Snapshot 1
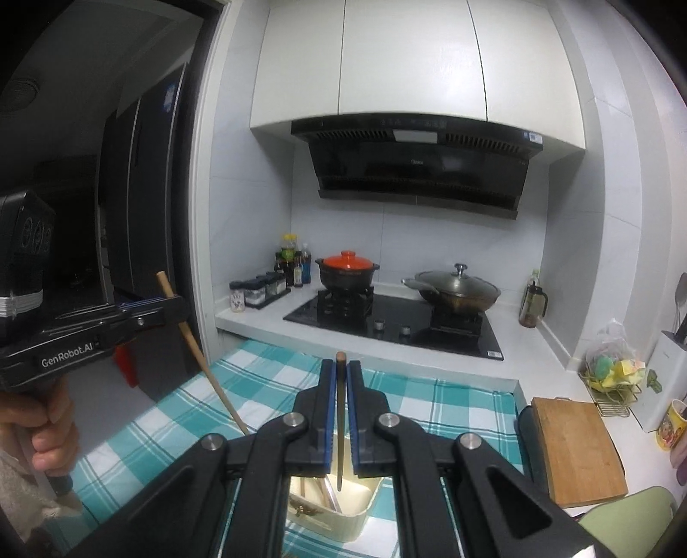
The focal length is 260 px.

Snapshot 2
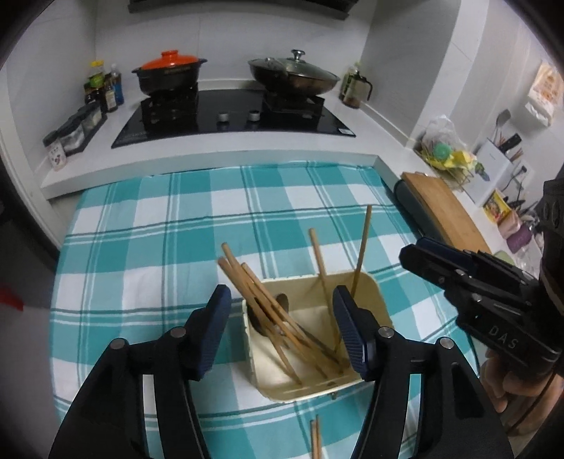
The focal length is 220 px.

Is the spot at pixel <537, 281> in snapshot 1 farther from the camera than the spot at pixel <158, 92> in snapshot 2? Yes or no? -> yes
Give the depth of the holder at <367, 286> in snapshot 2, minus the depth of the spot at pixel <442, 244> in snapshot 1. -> -85.1 cm
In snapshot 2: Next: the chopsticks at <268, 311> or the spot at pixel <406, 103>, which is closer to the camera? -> the chopsticks at <268, 311>
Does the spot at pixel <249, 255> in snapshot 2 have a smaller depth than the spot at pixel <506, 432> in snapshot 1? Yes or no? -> yes
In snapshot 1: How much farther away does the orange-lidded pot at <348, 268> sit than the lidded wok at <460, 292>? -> 16.6 cm
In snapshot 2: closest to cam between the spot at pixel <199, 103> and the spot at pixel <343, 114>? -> the spot at pixel <199, 103>
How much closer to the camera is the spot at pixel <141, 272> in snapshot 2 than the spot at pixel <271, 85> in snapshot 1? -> 45.3 cm
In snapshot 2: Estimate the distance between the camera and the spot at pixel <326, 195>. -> 51.3 cm
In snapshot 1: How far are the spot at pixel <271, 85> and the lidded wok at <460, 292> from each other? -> 104.9 cm
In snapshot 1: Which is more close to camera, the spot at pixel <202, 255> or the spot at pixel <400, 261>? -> the spot at pixel <202, 255>
